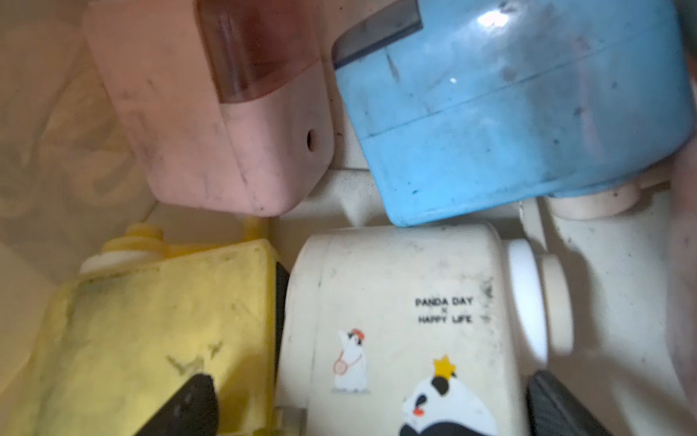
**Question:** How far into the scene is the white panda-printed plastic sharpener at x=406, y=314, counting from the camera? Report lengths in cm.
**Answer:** Roughly 10.2 cm

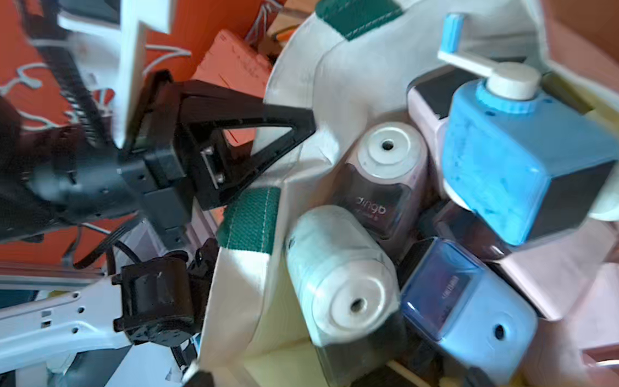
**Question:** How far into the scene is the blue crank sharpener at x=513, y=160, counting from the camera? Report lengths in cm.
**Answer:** Roughly 17.4 cm

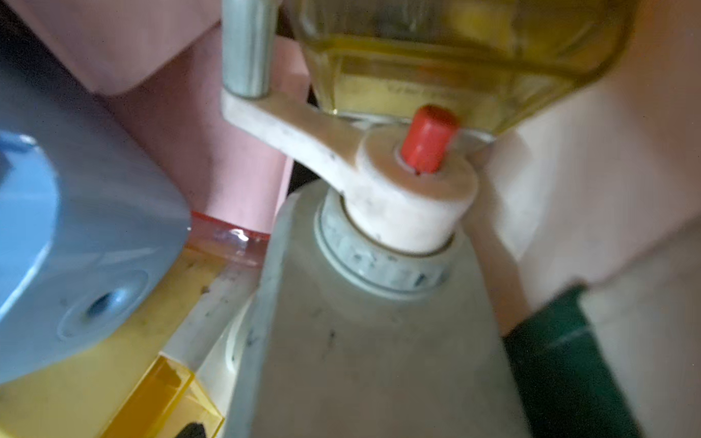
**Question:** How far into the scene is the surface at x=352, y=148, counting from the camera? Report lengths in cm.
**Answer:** Roughly 7.9 cm

